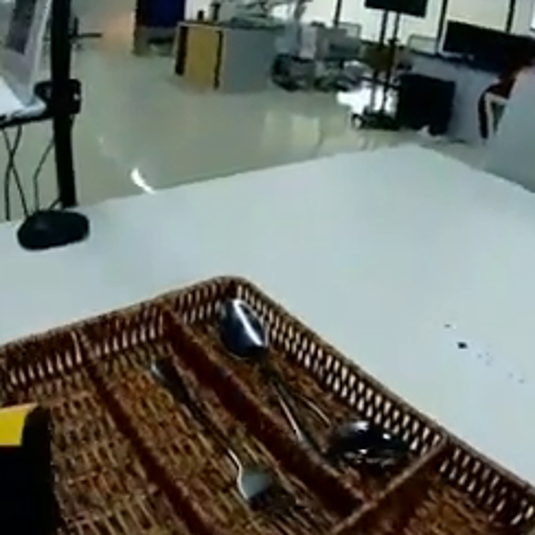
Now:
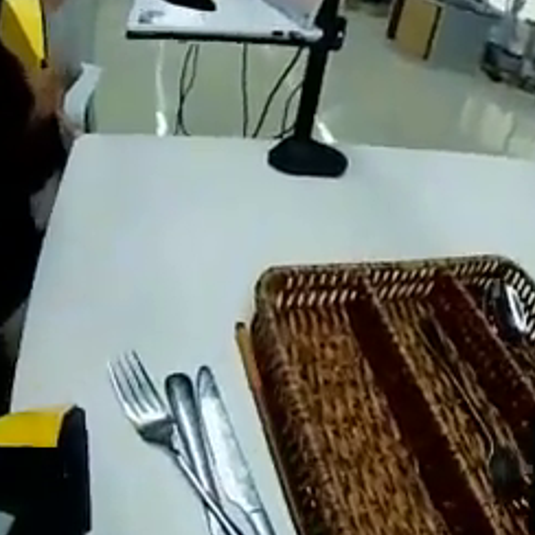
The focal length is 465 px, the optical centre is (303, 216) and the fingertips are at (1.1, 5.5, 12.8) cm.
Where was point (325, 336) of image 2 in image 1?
[68, 396]
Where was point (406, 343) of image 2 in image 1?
[140, 385]
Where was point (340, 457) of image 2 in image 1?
[93, 504]
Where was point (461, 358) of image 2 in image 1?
[203, 386]
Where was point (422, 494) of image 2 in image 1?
[176, 523]
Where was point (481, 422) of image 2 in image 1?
[225, 443]
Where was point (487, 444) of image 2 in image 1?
[234, 462]
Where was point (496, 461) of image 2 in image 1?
[248, 477]
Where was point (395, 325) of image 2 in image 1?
[126, 371]
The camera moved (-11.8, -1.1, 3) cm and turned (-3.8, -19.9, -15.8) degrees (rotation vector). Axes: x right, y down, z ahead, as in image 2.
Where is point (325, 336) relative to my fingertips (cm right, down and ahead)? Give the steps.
Match in image 1: (68, 396)
Lens distortion: too large to triangulate
Estimated depth ≈ 35.8 cm
Right of the camera ≈ 1.8 cm
Down from the camera ≈ 9.5 cm
From the fingertips = (right, down, depth) − fingertips = (1.8, 9.5, 35.8) − (1.1, 5.5, 12.8) = (0.7, 4.0, 23.0) cm
Would closing now pinch that exact spot? no
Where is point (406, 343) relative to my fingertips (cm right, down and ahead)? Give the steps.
Match in image 1: (140, 385)
Lens distortion: too large to triangulate
Estimated depth ≈ 36.4 cm
Right of the camera ≈ 8.5 cm
Down from the camera ≈ 10.4 cm
From the fingertips = (right, down, depth) − fingertips = (8.5, 10.4, 36.4) − (1.1, 5.5, 12.8) = (7.4, 4.9, 23.6) cm
Would closing now pinch that exact spot? no
